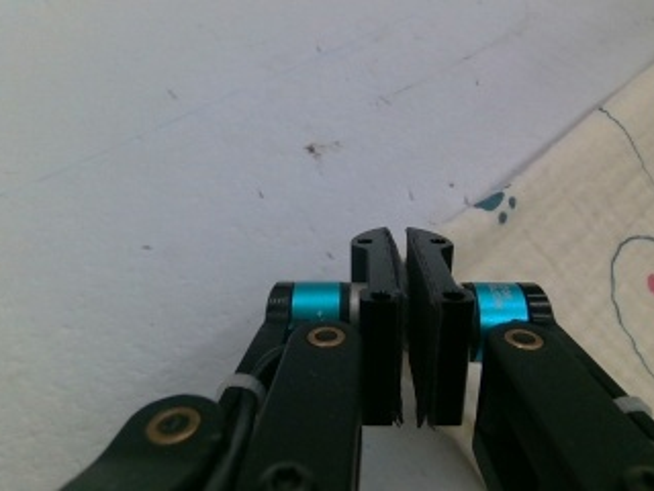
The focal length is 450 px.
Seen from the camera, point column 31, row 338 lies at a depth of 4.7 inches.
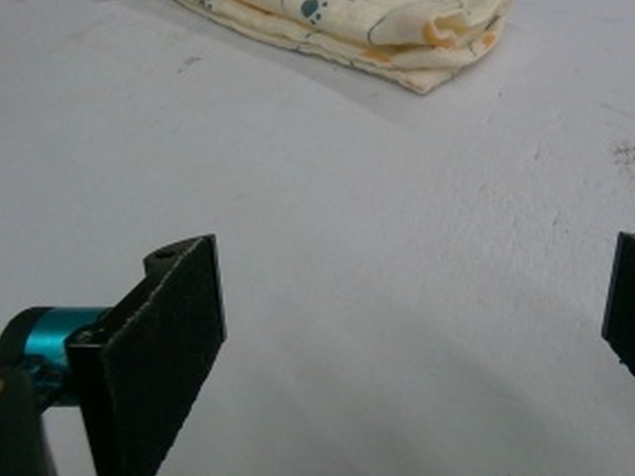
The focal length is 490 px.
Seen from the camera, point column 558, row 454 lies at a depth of 4.5 inches.
